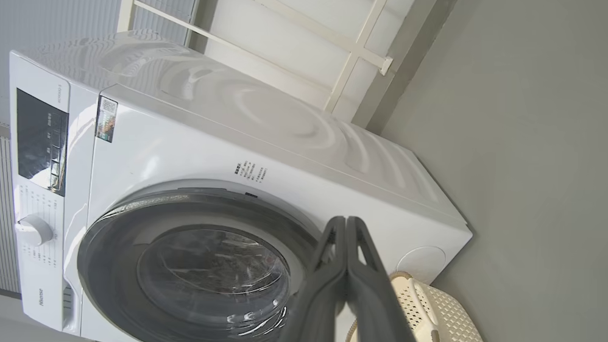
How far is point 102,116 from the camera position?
1.432 ft

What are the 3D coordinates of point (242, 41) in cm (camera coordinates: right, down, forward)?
(-23.9, -50.9, 120.9)

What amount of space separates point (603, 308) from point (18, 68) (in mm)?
814

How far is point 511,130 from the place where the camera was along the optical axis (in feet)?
1.872

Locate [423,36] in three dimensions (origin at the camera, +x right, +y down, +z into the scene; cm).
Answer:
(44.4, -50.4, 107.9)

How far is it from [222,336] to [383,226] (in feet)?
1.378

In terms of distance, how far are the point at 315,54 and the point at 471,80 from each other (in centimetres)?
65.8

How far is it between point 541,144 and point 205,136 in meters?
0.570

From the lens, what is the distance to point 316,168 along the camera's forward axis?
1.655ft

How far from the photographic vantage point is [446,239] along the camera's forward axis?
558 mm

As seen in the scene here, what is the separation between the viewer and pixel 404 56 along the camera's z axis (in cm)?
111.8

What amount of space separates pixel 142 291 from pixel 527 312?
26.06 inches

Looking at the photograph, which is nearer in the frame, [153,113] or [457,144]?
[153,113]

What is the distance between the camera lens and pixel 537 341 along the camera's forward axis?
0.394 meters

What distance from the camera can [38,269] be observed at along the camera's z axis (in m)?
0.551

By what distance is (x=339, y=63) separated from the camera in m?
1.243

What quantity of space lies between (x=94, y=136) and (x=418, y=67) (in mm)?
1061

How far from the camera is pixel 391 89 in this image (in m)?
1.176

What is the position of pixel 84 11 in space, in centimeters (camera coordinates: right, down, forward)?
(-79.9, -58.5, 115.7)

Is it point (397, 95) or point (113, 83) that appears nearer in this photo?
point (113, 83)

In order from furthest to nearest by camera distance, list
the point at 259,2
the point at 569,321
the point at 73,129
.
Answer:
the point at 259,2 > the point at 73,129 > the point at 569,321

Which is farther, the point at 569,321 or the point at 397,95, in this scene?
the point at 397,95

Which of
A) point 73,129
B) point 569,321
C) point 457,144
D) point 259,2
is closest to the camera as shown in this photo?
point 569,321
